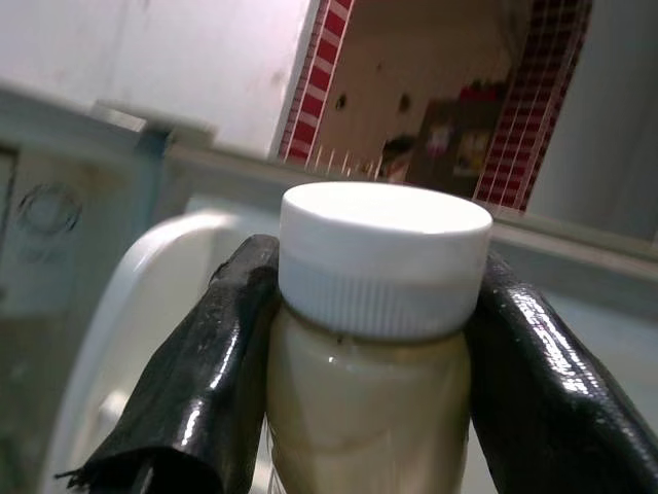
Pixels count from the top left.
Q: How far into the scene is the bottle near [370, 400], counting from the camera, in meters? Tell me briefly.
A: 0.064 meters from the camera.
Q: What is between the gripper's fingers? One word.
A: Bottle
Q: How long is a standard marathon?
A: A standard marathon is about 42.2 kilometres long.
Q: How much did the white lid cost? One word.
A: Unknown
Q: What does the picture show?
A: Two black gripper fingers hold a white-capped bottle with pale contents, with a white basin-like object and a red-tiled opening in the background.
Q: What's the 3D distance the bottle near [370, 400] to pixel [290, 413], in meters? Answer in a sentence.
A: I'd say 0.015 meters.
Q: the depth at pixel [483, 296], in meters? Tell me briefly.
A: Depth: 0.071 meters.
